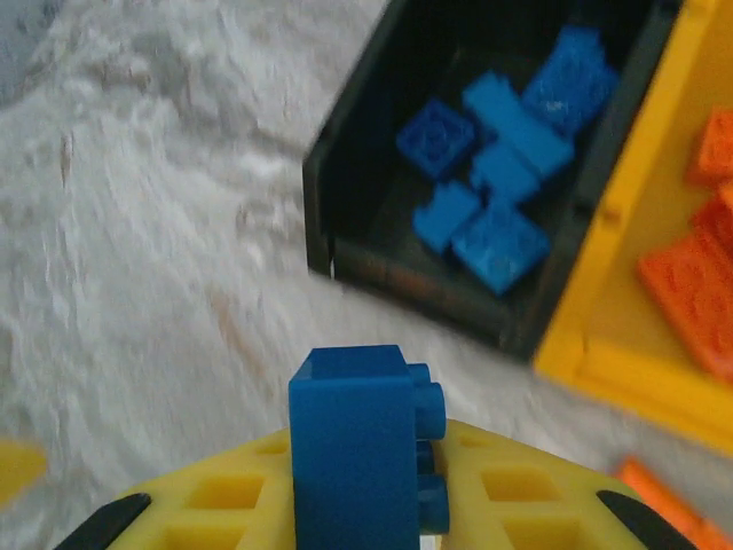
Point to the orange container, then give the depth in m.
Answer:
(613, 309), 0.215 m

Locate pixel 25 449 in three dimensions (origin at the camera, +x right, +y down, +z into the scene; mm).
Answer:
(-150, 76, 194)

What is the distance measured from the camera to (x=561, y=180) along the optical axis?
0.230 metres

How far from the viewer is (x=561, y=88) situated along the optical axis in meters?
0.210

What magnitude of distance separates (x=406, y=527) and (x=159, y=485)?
1.48 inches

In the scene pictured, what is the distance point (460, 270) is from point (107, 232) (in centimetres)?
26.4

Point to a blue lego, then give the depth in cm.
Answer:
[353,447], 6.6 cm

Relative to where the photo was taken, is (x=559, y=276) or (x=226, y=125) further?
(x=226, y=125)

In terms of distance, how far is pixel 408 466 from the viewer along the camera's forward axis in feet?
0.218

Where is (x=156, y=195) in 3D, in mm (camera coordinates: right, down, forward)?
(-155, -59, 326)

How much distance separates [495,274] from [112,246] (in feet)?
0.902

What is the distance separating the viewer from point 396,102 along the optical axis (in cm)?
23.6

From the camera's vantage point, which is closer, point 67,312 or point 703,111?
point 703,111

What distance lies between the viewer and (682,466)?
19.5cm

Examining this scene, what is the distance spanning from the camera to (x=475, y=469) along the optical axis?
0.070m

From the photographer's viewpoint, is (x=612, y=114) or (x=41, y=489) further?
(x=41, y=489)

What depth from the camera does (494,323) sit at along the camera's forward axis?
195mm

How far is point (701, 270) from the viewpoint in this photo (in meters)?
0.199

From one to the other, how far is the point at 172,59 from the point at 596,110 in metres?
0.321
